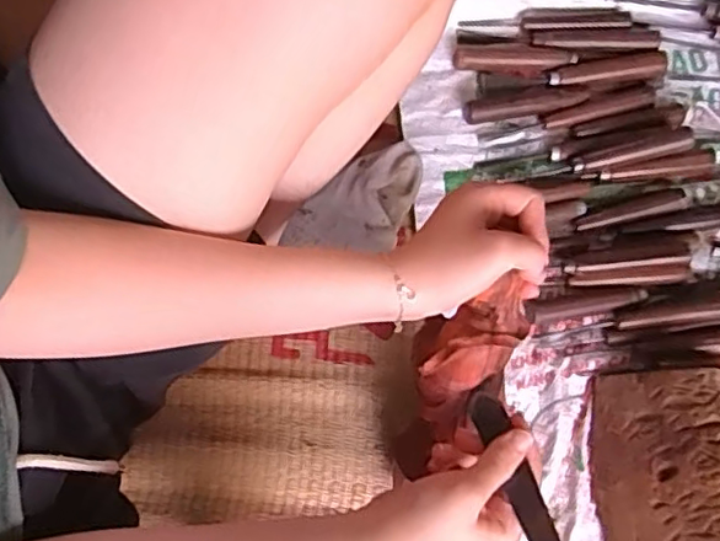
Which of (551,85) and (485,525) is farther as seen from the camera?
(551,85)

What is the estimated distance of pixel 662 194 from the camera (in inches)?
26.89

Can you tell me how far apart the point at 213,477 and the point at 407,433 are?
0.175 m

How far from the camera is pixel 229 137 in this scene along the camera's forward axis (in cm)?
35.9

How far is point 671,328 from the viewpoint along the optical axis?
0.642 meters

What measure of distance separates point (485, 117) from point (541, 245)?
0.308m

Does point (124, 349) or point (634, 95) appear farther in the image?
point (634, 95)

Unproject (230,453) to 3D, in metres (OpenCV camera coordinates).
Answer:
(-0.113, 0.159, 0.603)

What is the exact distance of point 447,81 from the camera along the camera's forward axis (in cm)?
71.4

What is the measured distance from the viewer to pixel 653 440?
59.9 cm

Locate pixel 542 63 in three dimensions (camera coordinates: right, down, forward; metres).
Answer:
(0.175, -0.199, 0.716)

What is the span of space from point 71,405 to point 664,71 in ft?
2.029

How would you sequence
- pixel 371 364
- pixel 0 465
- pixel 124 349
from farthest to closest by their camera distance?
pixel 371 364 > pixel 124 349 > pixel 0 465

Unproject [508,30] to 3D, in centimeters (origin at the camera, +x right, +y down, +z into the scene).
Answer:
(14.4, -23.5, 72.9)

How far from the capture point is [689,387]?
0.594 meters

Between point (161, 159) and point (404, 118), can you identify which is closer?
point (161, 159)

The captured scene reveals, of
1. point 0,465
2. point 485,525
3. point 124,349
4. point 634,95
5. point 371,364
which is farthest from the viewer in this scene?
point 634,95

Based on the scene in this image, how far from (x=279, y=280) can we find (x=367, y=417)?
27.0cm

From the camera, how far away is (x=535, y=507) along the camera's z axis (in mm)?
431

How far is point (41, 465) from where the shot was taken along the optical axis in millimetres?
349

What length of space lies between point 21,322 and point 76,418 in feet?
0.259

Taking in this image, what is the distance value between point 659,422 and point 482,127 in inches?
12.30

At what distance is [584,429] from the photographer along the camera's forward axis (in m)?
0.633
